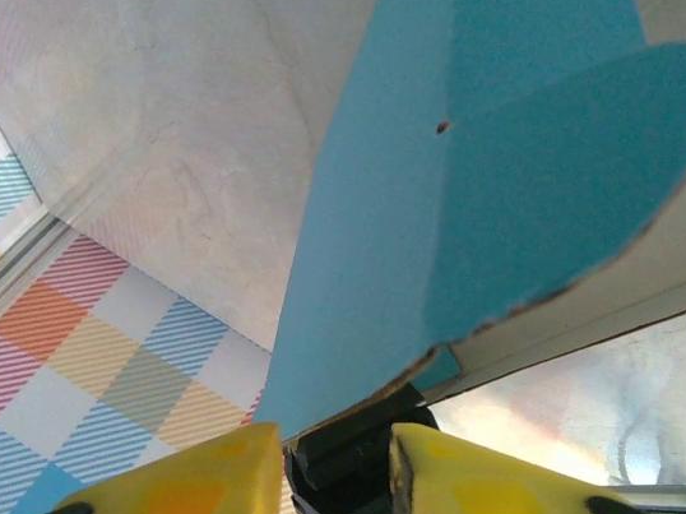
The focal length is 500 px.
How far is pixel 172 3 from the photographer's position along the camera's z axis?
0.258 metres

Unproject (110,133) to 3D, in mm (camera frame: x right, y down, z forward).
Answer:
(-191, -102, 404)

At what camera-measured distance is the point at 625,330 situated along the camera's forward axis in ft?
0.949

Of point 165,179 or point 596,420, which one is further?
point 165,179

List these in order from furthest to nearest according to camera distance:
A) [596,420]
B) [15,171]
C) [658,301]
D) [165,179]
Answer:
[15,171], [165,179], [596,420], [658,301]

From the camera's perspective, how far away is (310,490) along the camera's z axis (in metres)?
0.212

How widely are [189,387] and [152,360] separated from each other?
0.063 metres

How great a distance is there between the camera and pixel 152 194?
1.509ft

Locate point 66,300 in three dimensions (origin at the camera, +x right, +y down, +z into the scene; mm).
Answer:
(-385, 60, 683)

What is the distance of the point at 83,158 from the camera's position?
0.472m

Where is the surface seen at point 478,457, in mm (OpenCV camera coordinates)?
(20, 30, 75)

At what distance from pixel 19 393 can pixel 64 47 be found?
481 millimetres

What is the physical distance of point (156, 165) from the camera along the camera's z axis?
1.343 ft

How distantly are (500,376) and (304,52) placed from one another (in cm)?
28.6

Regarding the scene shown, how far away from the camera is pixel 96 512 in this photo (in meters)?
0.061

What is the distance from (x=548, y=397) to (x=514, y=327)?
0.092 m

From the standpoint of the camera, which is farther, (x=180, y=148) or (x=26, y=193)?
(x=26, y=193)

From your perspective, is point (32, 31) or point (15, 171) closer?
point (32, 31)

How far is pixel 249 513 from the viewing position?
0.200ft

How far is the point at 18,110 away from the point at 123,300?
317 mm

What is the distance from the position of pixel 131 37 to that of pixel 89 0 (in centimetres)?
3.0

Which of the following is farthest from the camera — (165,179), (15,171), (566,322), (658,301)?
(15,171)

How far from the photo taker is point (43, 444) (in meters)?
0.607
